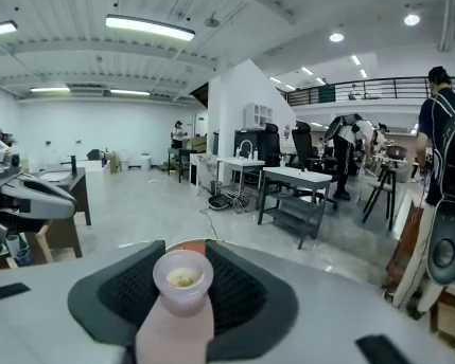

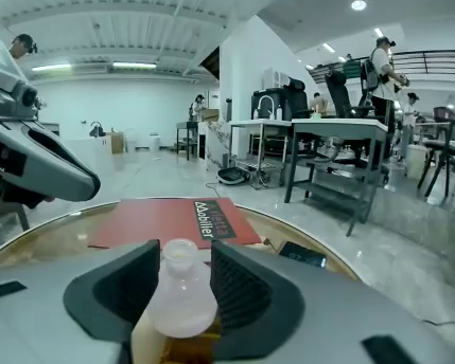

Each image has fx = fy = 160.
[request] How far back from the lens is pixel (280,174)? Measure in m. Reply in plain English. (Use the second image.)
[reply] Pixel (280,174) sits about 2.12 meters away.
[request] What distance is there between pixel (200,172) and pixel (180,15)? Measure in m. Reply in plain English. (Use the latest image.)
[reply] Best guess: 2.70 meters.
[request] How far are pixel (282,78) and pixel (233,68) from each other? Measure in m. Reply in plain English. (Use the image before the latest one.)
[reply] Around 5.55 meters.
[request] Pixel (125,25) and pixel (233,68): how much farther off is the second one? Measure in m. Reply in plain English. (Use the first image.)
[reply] 1.70 meters behind.
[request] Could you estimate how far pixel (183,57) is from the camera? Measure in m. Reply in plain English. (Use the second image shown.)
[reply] The camera is 3.34 meters from pixel (183,57).
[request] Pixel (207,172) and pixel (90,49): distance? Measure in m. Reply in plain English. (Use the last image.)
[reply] Just about 4.04 meters.
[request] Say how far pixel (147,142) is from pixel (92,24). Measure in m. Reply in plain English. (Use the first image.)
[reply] Roughly 4.11 meters.
